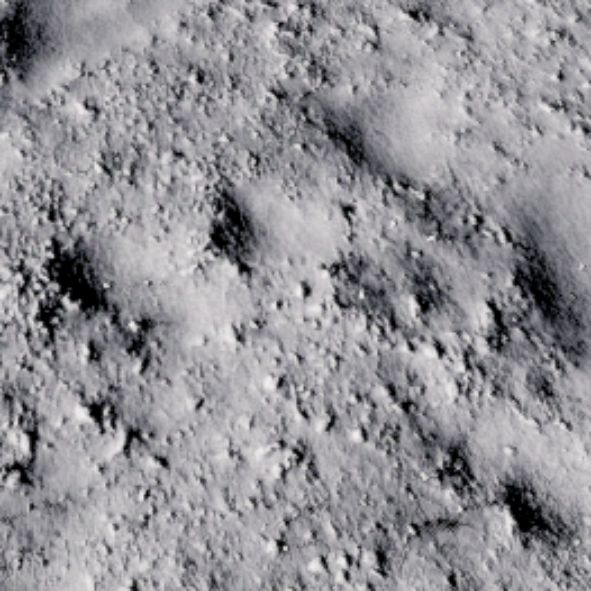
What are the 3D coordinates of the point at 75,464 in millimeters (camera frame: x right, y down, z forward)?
(-1158, 883, 3565)

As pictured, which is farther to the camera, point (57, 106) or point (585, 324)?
point (57, 106)

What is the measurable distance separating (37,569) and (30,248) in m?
1.95

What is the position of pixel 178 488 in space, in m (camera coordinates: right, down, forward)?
(-0.62, 1.00, 3.60)

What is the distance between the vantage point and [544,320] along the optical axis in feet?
15.0

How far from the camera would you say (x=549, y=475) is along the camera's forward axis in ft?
13.3

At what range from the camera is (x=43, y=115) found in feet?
16.0

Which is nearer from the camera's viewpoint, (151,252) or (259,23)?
(151,252)

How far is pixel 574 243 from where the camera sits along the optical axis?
495 cm

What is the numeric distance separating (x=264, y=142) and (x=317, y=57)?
3.33ft

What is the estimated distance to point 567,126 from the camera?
18.2 feet

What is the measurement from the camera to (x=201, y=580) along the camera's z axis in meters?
3.38

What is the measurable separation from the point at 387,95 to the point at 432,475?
285cm

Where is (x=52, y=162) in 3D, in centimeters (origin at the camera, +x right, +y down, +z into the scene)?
(-163, -88, 465)

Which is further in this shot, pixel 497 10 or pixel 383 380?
pixel 497 10

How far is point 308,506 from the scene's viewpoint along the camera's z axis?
371cm

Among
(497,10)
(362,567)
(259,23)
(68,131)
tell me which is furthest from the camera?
(497,10)

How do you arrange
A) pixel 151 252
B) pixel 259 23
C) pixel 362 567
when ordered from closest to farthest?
pixel 362 567, pixel 151 252, pixel 259 23

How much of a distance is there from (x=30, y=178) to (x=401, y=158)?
8.19 ft

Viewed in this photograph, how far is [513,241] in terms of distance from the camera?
489cm

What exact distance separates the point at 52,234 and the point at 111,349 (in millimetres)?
907

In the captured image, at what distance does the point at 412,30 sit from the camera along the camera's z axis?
5.96m

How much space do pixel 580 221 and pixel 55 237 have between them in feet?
11.0
